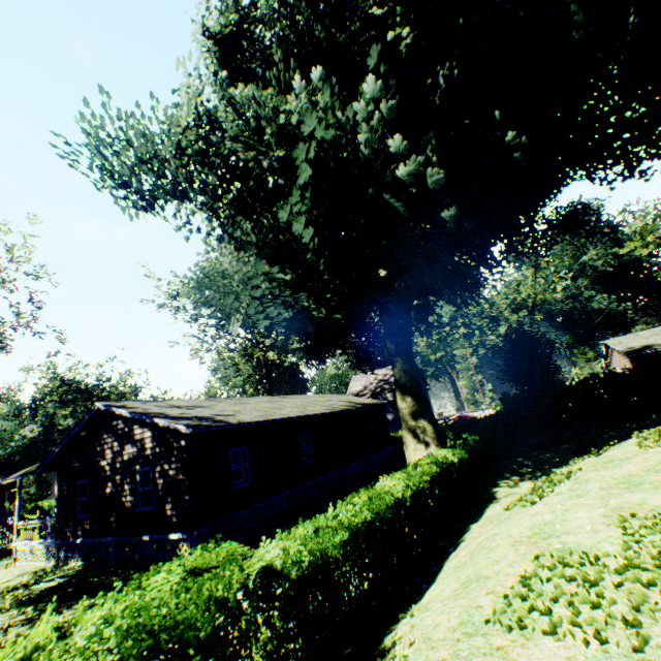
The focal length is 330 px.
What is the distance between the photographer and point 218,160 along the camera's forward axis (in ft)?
34.8

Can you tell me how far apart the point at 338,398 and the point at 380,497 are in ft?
68.6

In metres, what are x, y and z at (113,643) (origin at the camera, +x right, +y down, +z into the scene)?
(-2.07, 2.98, 3.14)

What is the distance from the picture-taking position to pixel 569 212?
69.4 feet

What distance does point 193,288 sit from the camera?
59.2ft

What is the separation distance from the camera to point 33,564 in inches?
672

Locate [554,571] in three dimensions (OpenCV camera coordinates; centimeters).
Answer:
(272, 294, 402)

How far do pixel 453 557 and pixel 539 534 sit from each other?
8.10 feet

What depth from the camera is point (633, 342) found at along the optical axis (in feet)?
111

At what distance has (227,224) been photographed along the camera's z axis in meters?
14.5

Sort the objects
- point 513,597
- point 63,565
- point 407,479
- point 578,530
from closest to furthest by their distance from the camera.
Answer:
point 513,597, point 578,530, point 407,479, point 63,565

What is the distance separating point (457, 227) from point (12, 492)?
283ft

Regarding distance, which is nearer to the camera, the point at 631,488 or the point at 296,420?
the point at 631,488

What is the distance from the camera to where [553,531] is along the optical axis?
17.1 feet

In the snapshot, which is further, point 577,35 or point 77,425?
point 77,425

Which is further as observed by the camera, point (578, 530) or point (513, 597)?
point (578, 530)

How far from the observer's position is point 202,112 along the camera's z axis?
11477mm

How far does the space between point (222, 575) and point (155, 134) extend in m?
11.5

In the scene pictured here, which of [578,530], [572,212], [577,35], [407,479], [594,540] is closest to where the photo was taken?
[594,540]

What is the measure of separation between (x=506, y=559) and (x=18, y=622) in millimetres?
13758

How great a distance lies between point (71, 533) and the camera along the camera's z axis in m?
15.5

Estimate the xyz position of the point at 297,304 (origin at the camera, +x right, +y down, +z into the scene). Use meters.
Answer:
(-1.34, -1.08, 13.56)

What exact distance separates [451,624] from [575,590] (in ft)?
5.06
